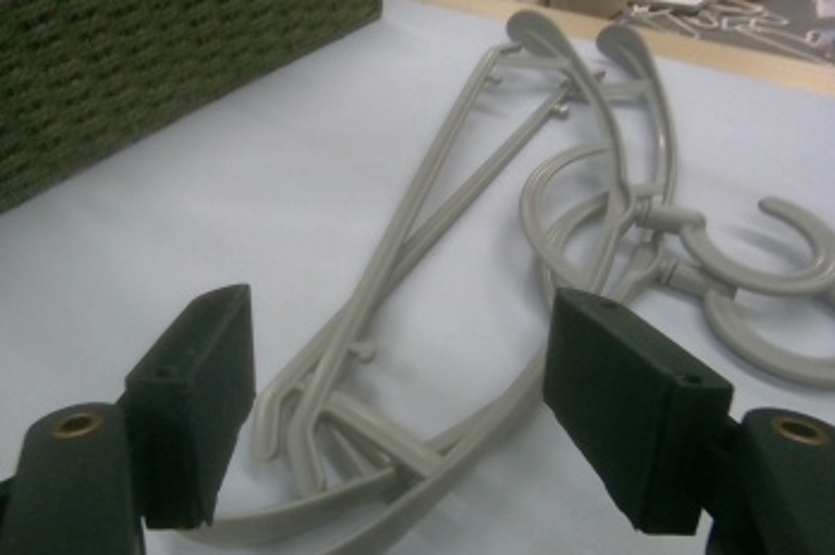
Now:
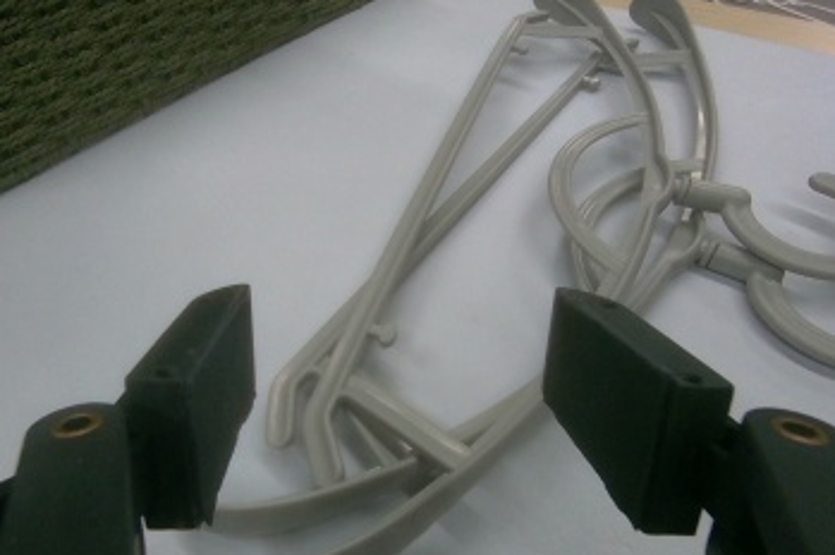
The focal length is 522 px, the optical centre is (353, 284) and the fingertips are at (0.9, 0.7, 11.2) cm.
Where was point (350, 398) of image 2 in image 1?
[332, 412]
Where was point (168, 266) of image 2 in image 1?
[157, 288]
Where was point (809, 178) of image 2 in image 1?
[759, 201]
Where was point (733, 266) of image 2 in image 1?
[690, 284]
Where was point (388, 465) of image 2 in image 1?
[368, 475]
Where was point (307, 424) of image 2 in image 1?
[291, 437]
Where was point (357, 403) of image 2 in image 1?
[339, 417]
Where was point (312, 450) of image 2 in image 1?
[295, 462]
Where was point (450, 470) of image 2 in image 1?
[426, 478]
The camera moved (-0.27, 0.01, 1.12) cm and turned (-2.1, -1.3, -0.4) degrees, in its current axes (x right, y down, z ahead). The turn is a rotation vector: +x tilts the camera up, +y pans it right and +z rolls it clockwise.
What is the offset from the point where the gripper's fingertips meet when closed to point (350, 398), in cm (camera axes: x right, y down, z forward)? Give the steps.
In image 1: (332, 412)
Lens distortion: small
Without the rotation = (332, 412) rotated by (2.1, 1.3, 0.4) degrees = (343, 392)
Shift in x = 343 − 350 = -7 px, too small to triangulate
Depth ≈ 18.6 cm
Right of the camera = (x − centre x) × depth / focal length = (350 − 353) × 18.6 / 522 = -0.1 cm
Down from the camera = (y − centre y) × depth / focal length = (398 − 284) × 18.6 / 522 = 4.1 cm
Offset = (right, down, depth) − fingertips = (-0.1, 4.1, 18.6) − (0.9, 0.7, 11.2) = (-1.0, 3.4, 7.4) cm
If I closed now, would that point be between the fingertips? no
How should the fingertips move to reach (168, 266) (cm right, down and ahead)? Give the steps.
In image 1: (157, 288)
Lens distortion: small
Without the rotation = (157, 288) rotated by (2.1, 1.3, 0.4) degrees = (170, 268)
Shift in x = 170 − 168 = 2 px, too small to triangulate
Depth ≈ 25.6 cm
Right of the camera = (x − centre x) × depth / focal length = (168 − 353) × 25.6 / 522 = -9.1 cm
Down from the camera = (y − centre y) × depth / focal length = (266 − 284) × 25.6 / 522 = -0.9 cm
Offset = (right, down, depth) − fingertips = (-9.1, -0.9, 25.6) − (0.9, 0.7, 11.2) = (-10.0, -1.6, 14.4) cm
If I closed now, would that point be between the fingertips? no
